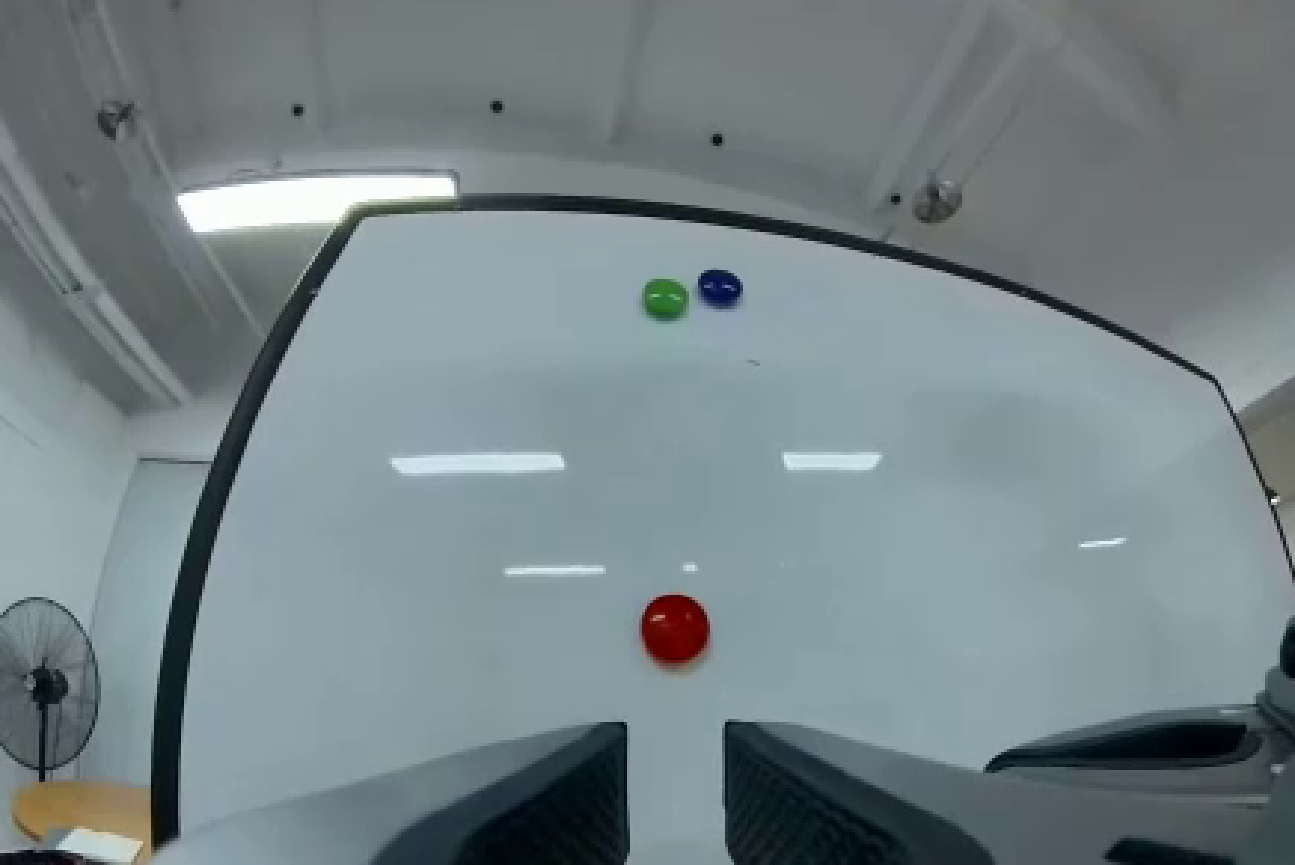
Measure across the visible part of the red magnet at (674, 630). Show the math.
Real span ≈ 3.2 cm
Edge pixels: (648, 604), (699, 655)
Span in the image = √((699 - 648)² + (655 - 604)²) = 72 px
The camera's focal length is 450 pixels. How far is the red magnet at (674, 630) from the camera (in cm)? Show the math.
Depth = focal length · real span / span in the image = 450 · 3.2 / 72 = 20.0 cm
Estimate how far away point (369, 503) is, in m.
0.191
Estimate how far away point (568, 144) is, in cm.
179.5
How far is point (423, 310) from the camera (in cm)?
24.2
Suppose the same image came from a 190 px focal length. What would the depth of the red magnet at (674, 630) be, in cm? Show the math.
Depth = focal length · real span / span in the image = 190 · 3.2 / 72 = 8.4 cm
